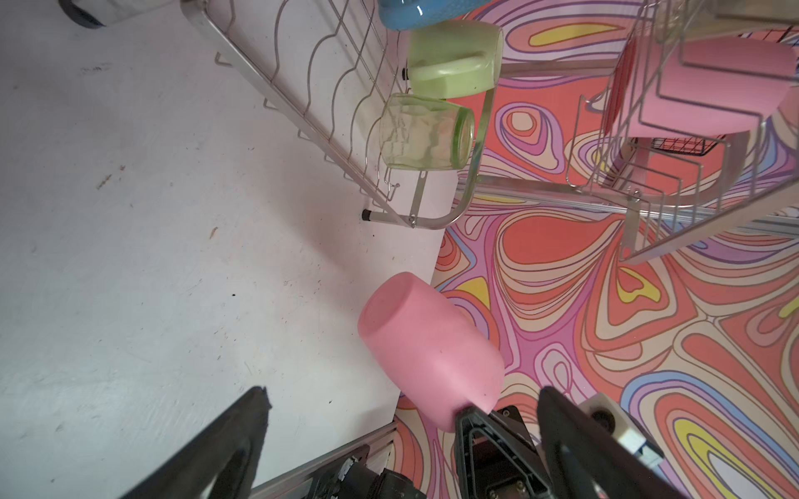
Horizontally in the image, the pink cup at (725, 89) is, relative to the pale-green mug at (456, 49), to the right.
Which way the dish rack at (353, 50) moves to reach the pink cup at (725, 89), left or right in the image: right.
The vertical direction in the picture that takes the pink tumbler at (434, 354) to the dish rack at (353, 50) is up.
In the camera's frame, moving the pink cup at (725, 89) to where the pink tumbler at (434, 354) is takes 22.4 centimeters left, 18.2 centimeters down and 2.0 centimeters back.
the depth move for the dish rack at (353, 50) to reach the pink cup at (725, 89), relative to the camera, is closer
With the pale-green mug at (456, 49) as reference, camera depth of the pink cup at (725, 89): closer.
